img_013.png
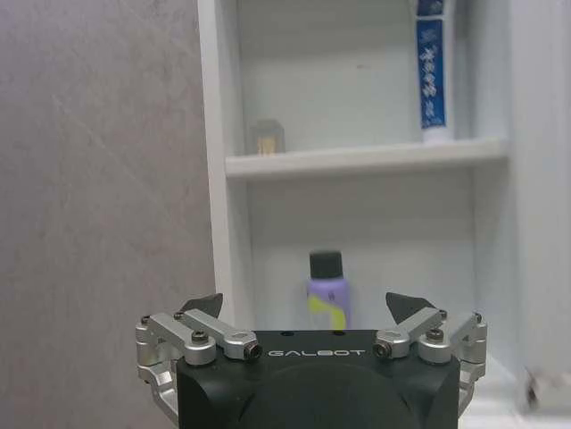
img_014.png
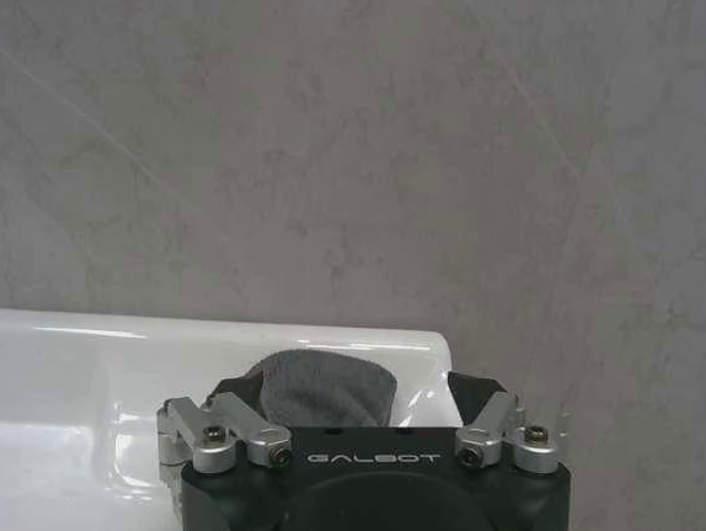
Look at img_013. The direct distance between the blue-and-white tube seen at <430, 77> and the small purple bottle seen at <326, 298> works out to 10.2 in.
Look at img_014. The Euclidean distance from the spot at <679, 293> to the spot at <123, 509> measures 15.7 in.
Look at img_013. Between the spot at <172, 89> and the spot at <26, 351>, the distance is 16.4 in.
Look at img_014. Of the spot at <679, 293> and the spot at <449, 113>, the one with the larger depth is the spot at <679, 293>.
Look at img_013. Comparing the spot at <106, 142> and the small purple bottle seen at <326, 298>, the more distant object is the spot at <106, 142>.
